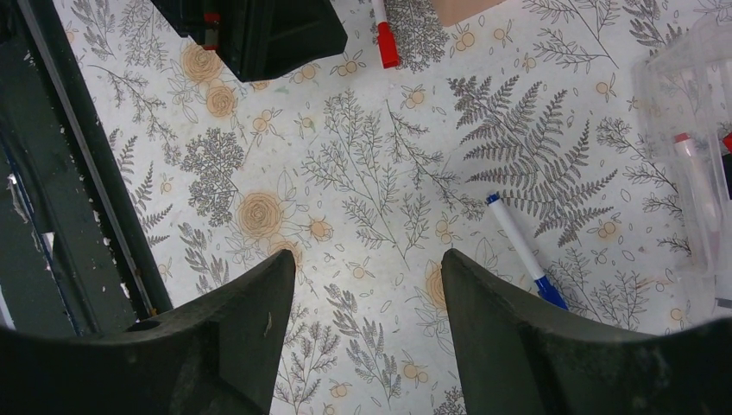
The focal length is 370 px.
1. Say the depth of the spot at (268, 177). Round it.
32 centimetres
2. Report the depth value at the spot at (186, 220). Round it.
33 centimetres
3. What's the distance from my viewpoint to the spot at (672, 141)? Round it.
27 centimetres
